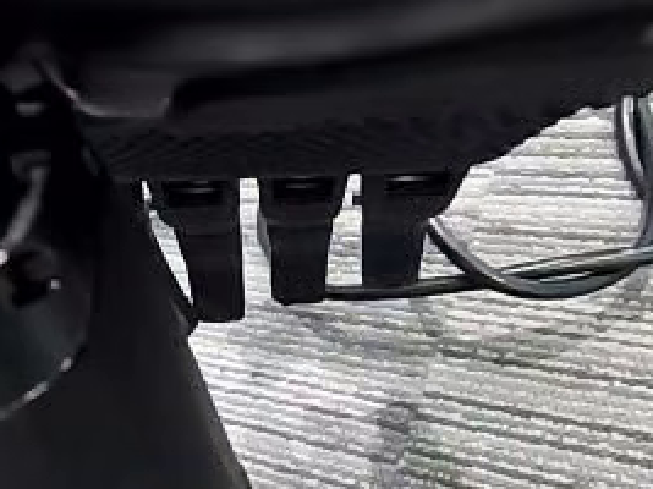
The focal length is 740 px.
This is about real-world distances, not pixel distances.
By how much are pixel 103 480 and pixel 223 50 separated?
0.121 ft

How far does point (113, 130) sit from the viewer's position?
62 millimetres

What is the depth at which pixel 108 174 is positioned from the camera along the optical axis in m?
0.07

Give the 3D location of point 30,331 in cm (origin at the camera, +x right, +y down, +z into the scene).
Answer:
(-2.3, 0.6, 5.5)

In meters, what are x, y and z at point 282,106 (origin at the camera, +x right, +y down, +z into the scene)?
(-0.004, -0.011, 0.062)

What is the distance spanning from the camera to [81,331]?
5.9 cm

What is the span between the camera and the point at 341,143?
70 millimetres

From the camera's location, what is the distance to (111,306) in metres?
0.06

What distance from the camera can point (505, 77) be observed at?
62mm

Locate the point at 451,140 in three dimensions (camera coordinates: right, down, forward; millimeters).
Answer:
(11, -9, 72)

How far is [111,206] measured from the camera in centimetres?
6.7

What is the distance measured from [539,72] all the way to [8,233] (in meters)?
0.04

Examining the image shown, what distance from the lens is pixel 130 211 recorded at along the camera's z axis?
0.232 ft

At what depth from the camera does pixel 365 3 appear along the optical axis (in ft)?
0.18
